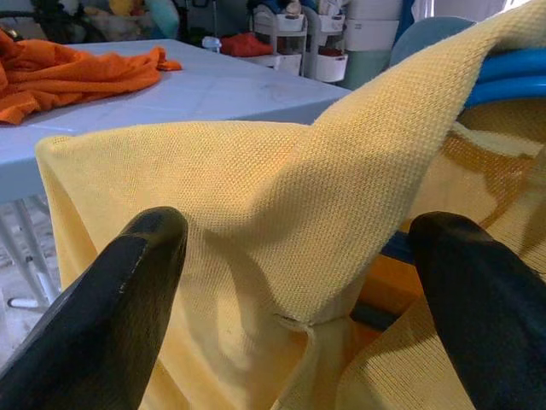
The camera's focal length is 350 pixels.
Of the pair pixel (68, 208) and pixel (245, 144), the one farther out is pixel (68, 208).
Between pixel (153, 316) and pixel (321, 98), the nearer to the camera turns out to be pixel (153, 316).
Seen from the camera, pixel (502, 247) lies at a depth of 7 centimetres.
